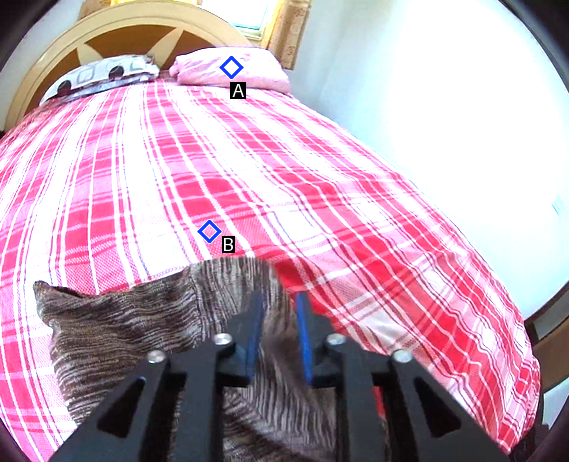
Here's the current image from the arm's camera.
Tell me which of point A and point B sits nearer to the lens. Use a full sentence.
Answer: Of point A and point B, the lower depth value goes to point B.
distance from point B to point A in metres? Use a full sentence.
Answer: Between point B and point A, the distance is 0.966 meters.
